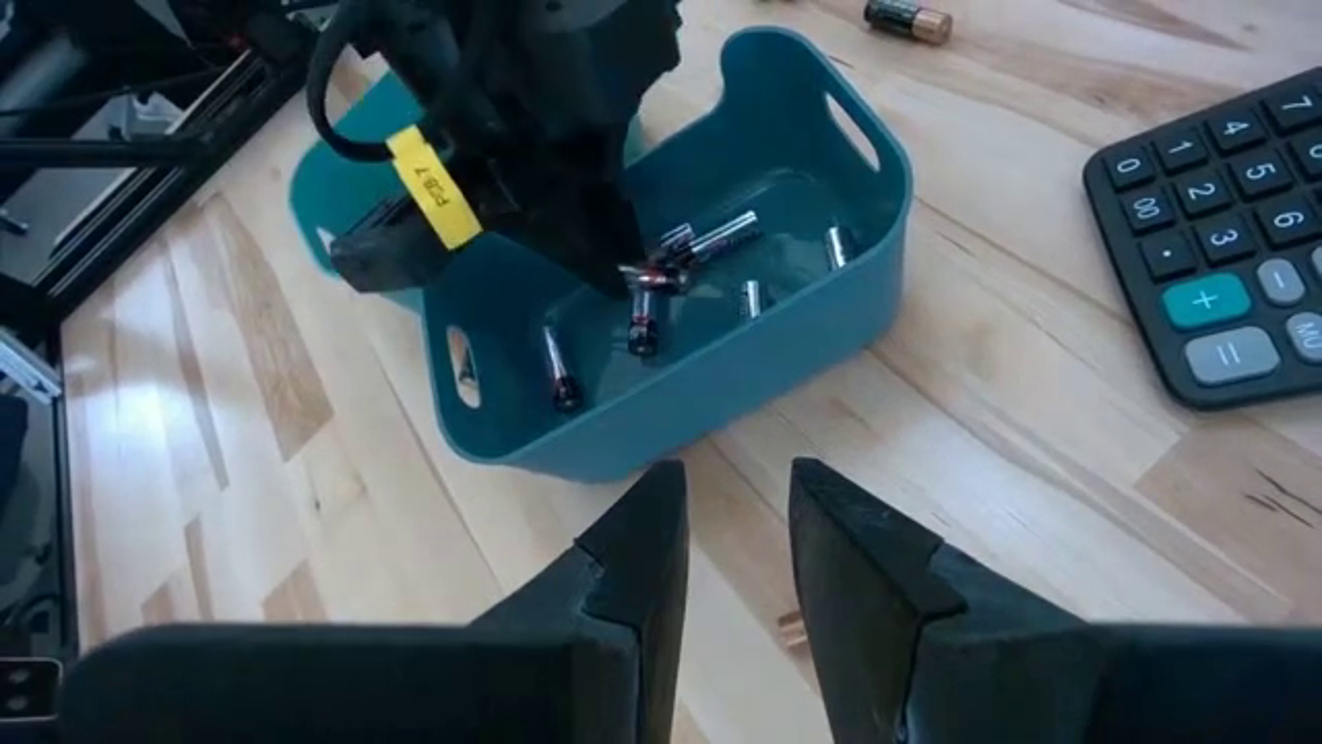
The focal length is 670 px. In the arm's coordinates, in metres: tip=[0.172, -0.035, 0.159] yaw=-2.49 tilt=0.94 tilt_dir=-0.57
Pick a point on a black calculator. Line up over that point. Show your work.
Black calculator: pixel (1205, 189)
Spot straight below the gripper: (896, 633)
Offset right in the picture ≈ 0.136 m
Offset up in the picture ≈ 0.142 m
Picture right, in the arm's axes = (cos(yaw), sin(yaw)) = (cos(-2.49), sin(-2.49)) = (-0.795, -0.606)
Picture up, in the arm's axes = (-sin(yaw), cos(yaw)) = (0.606, -0.795)
Move = offset right × picture right + offset up × picture up = 0.136 × (-0.795, -0.606) + 0.142 × (0.606, -0.795) = (-0.022, -0.195) m
Goal = tip + move = (0.172, -0.035) + (-0.022, -0.195) = (0.150, -0.230) m
Distance to move = √((-0.022)² + (-0.195)²) = 0.196 m
Lined up before the move (within 0.02 m)? 0.196 ≥ 0.02, so no
